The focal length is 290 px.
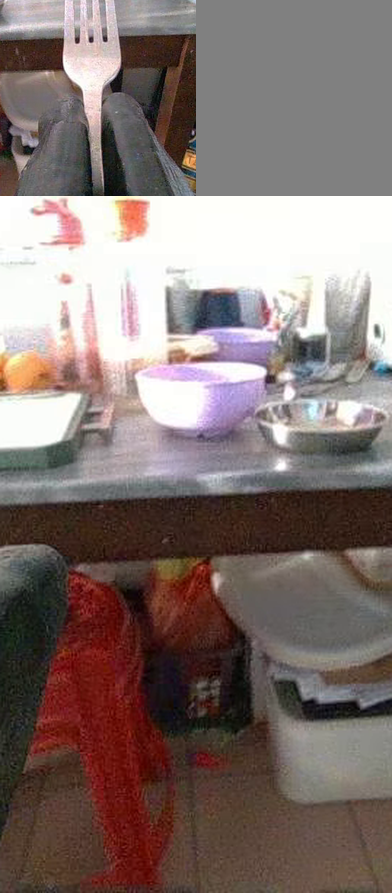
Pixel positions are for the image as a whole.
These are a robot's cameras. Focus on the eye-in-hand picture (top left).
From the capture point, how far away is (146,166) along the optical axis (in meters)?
0.064

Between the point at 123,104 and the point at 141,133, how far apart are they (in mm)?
20

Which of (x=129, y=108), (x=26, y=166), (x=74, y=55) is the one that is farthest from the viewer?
(x=74, y=55)

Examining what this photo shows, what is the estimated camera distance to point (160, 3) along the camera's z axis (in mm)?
628

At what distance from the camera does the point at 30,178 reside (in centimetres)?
6.3

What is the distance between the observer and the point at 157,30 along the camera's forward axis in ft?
1.645

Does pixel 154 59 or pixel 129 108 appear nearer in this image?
pixel 129 108

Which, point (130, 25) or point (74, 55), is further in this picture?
point (130, 25)

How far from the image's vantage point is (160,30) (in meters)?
0.502

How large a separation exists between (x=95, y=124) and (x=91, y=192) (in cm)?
3.0

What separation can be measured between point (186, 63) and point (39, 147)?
0.540 m

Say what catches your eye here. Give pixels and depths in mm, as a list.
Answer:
- fork [85, 31]: 122 mm

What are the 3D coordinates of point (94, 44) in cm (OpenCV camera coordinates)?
(-0.2, -2.2, 11.6)

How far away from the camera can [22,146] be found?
0.937 metres

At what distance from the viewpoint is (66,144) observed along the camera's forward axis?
0.225 feet

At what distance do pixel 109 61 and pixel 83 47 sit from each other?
1.3 cm

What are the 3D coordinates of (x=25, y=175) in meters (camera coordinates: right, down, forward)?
(-0.017, 0.018, 0.065)

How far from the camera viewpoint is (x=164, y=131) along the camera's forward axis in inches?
27.17
